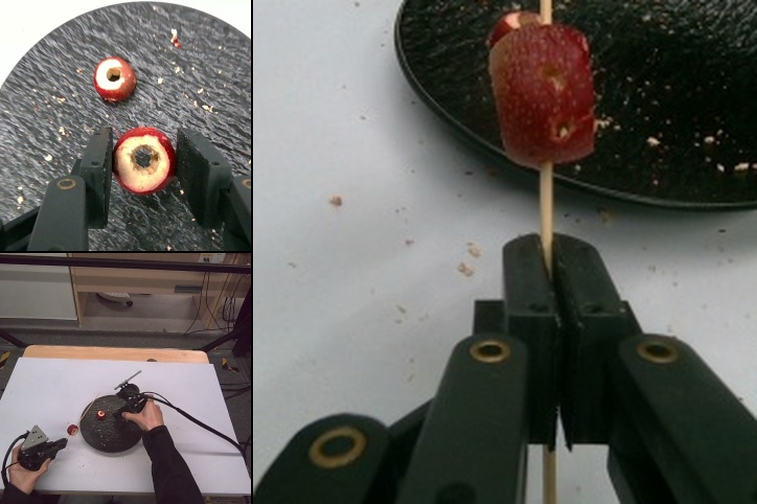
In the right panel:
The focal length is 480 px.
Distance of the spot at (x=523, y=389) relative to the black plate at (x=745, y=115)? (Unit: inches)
Around 7.6 in.
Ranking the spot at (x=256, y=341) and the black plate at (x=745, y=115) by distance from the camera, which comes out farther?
The black plate at (x=745, y=115).
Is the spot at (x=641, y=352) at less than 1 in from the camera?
Nope.
